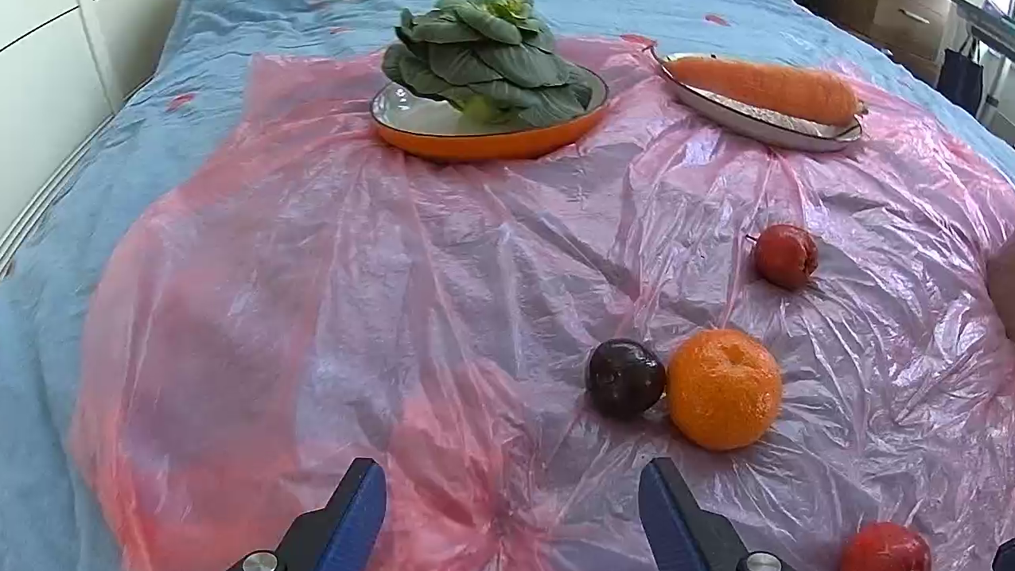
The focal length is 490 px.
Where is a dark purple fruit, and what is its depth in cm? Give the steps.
Location: (623, 376)
Endpoints: (626, 339), (626, 419)
Apparent size = 419 − 339 = 80 px
Physical size ≈ 2.9 cm
Depth = focal length × physical size ÷ apparent size = 490 × 2.9 ÷ 80 = 17.8 cm
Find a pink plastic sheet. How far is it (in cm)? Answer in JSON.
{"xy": [331, 297], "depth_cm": 20.0}
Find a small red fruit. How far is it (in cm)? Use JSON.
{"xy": [786, 258], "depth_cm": 20.5}
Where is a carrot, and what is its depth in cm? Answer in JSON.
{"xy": [817, 96], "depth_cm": 31.3}
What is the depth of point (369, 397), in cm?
16.8
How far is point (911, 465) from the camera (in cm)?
15.0
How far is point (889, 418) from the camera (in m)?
0.163
